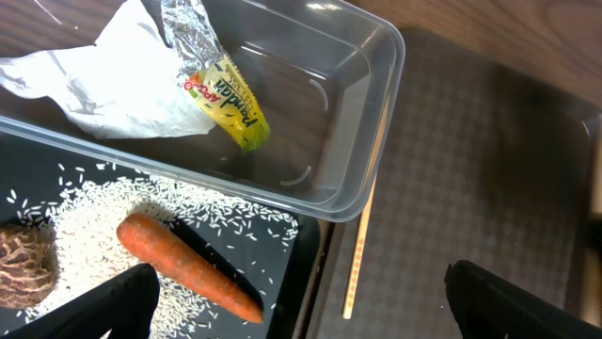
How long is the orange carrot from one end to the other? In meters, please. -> 0.129 meters
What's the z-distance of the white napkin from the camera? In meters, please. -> 0.232 meters
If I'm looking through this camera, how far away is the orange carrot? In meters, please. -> 0.221 meters
